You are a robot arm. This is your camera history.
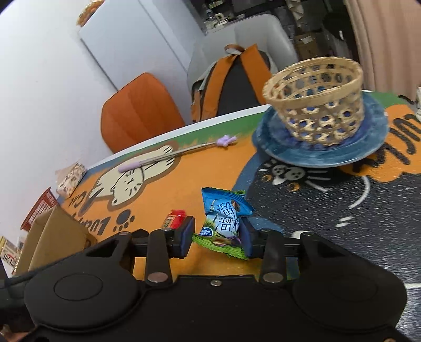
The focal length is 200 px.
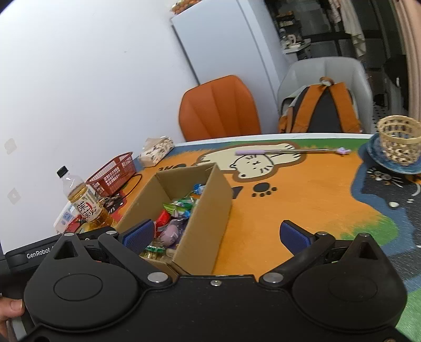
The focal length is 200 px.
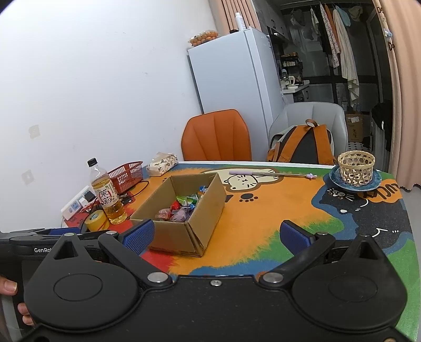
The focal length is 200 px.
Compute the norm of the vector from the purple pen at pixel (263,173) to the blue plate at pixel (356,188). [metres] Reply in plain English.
The vector from the purple pen at pixel (263,173) to the blue plate at pixel (356,188) has a length of 0.32 m.

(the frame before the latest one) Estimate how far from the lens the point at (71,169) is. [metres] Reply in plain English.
The distance from the camera to the point at (71,169) is 0.70 m.

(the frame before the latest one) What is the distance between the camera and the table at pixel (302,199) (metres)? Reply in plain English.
From where the picture was taken, the table at pixel (302,199) is about 0.34 m away.

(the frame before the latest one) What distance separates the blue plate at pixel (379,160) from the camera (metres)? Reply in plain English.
The picture puts the blue plate at pixel (379,160) at a depth of 0.28 m.

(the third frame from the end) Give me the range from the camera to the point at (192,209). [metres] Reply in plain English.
Looking through the camera, the point at (192,209) is about 0.24 m away.

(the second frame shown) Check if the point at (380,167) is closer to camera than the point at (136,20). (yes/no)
Yes.

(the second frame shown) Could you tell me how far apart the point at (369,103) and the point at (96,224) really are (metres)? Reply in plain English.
As the crow flies, the point at (369,103) to the point at (96,224) is 0.98 m.

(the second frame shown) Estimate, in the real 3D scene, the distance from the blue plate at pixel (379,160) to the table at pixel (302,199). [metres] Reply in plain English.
Measured point to point, the blue plate at pixel (379,160) and the table at pixel (302,199) are 0.18 m apart.

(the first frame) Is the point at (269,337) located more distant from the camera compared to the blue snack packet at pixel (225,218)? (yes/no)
No.

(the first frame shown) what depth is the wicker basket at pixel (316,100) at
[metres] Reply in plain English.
The wicker basket at pixel (316,100) sits 0.13 m from the camera.

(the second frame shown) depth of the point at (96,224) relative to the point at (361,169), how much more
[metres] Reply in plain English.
Measured from the camera, the point at (96,224) sits behind the point at (361,169) by 0.11 m.

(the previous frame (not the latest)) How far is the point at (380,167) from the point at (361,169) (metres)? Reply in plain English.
Between the point at (380,167) and the point at (361,169), the distance is 0.05 m.

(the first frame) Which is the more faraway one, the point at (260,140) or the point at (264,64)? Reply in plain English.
Seen from the camera, of the point at (260,140) and the point at (264,64) the further one is the point at (264,64).

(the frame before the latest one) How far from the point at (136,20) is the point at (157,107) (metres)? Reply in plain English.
The point at (136,20) lies at a distance from the point at (157,107) of about 0.59 m.

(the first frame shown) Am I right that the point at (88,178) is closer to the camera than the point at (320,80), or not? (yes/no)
No.

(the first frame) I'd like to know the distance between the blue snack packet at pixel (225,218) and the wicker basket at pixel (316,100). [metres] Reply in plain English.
Between the blue snack packet at pixel (225,218) and the wicker basket at pixel (316,100), the distance is 0.12 m.

